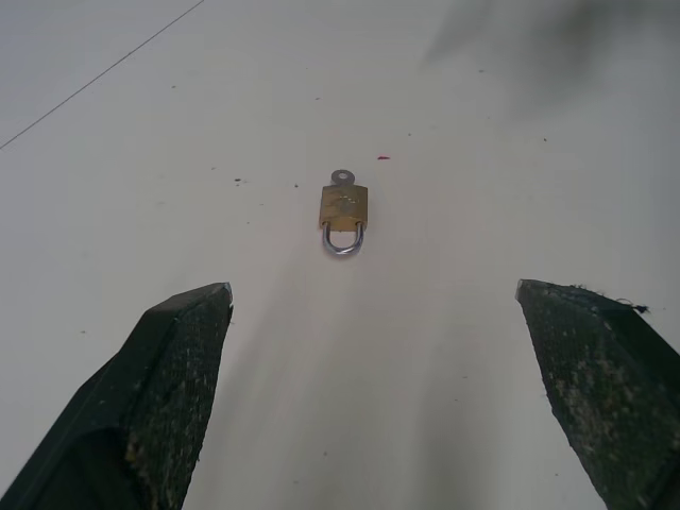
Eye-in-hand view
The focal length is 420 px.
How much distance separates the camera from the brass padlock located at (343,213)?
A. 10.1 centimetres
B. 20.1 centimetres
B
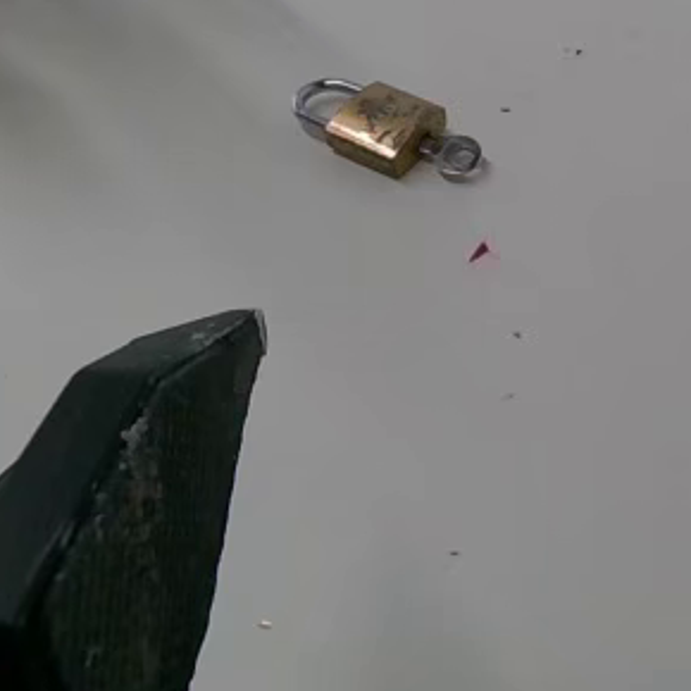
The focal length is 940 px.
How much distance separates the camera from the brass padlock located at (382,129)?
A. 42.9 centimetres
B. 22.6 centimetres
B
